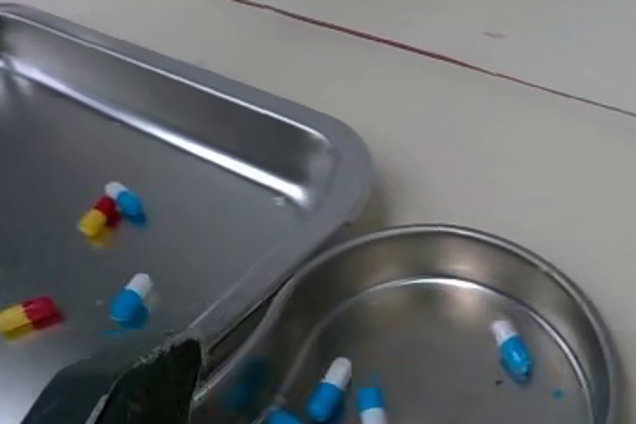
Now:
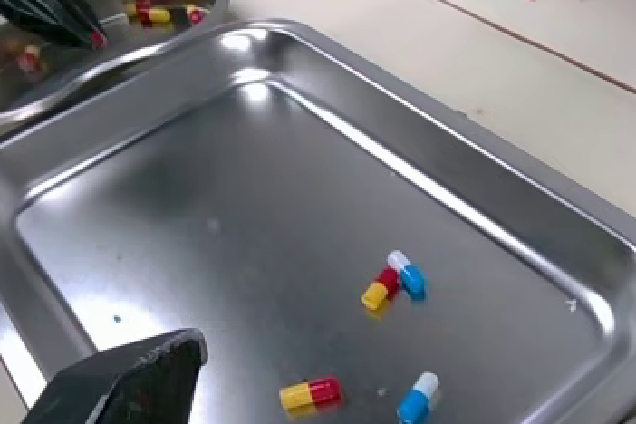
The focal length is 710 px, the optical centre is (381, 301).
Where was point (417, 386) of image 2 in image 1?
[129, 287]
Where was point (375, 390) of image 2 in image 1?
[94, 302]
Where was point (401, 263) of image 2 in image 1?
[117, 191]
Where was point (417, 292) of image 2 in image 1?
[135, 214]
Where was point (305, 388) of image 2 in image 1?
[18, 310]
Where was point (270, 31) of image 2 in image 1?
out of view
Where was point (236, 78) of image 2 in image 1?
out of view
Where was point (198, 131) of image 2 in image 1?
out of view
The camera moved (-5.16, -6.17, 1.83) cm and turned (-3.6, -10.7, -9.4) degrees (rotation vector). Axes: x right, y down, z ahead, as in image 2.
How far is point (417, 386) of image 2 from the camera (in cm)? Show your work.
In image 1: (129, 287)
Lens distortion: small
Corrected for the turn = (129, 287) rotated by (3.6, 10.7, 9.4) degrees = (278, 215)
Parallax in y = 215 - 386 = -171 px
Pixels from centre = 215 - 301 = -86 px
Depth = (focal length * move down - pixels from centre * move ahead) / parallax = (710 * (-6.17) - (-86) * 1.83) / (-171) = (-4380.7 - (-157.38)) / (-171) = -4223.32 / (-171) = 24.7 cm
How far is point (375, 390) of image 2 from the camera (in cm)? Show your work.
In image 1: (94, 302)
Lens distortion: small
Corrected for the turn = (94, 302) rotated by (3.6, 10.7, 9.4) degrees = (245, 225)
Parallax in y = 225 - 390 = -165 px
Pixels from centre = 225 - 301 = -76 px
Depth = (focal length * move down - pixels from centre * move ahead) / parallax = (710 * (-6.17) - (-76) * 1.83) / (-165) = (-4380.7 - (-139.08)) / (-165) = -4241.62 / (-165) = 25.7 cm
